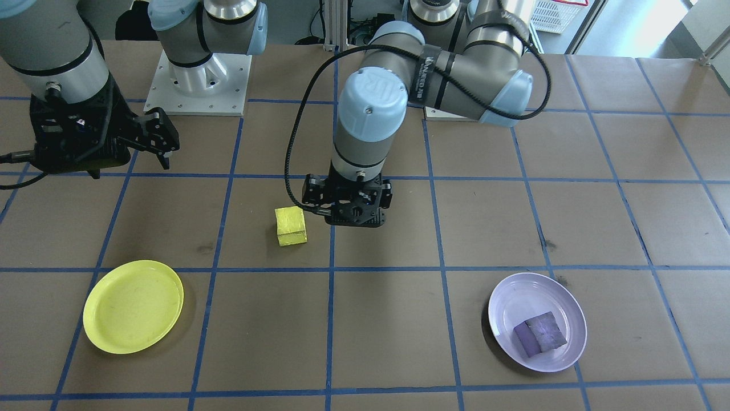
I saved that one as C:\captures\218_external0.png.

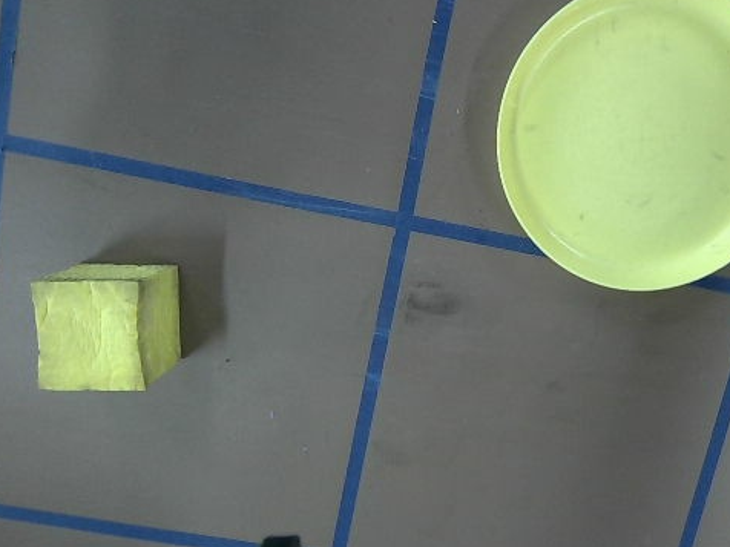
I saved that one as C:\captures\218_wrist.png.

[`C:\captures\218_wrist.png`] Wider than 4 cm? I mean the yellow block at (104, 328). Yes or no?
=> yes
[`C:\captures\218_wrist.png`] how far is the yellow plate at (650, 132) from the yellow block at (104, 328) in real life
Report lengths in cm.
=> 33.4 cm
